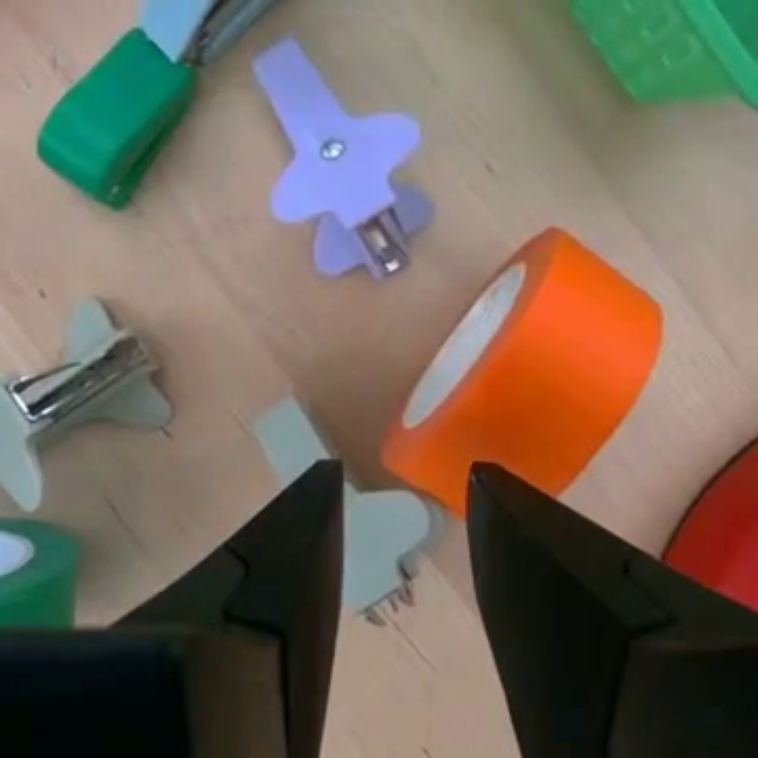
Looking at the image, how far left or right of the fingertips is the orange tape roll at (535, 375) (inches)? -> I'd say 0.9 in to the right.
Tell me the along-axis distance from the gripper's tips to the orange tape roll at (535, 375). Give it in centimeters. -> 1.5 cm ahead.
